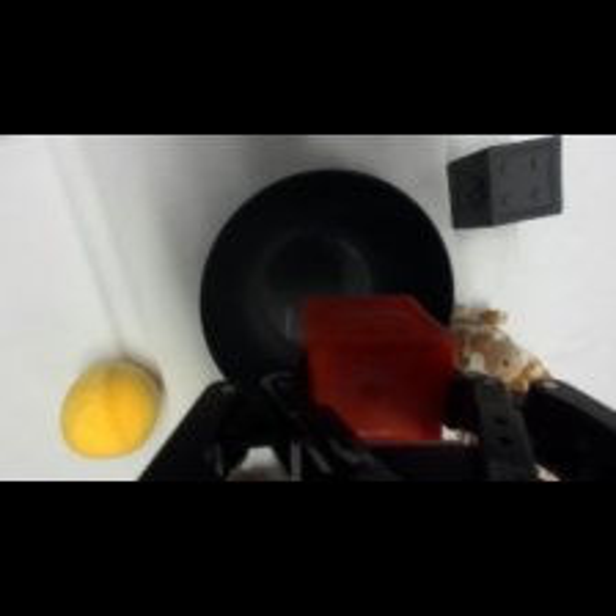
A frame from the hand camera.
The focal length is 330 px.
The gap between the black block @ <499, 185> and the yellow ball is 27.7 cm.
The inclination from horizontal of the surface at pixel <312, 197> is 66 degrees.
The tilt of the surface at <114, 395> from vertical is 52 degrees.
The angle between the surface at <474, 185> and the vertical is 1 degree.
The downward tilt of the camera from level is 79 degrees.
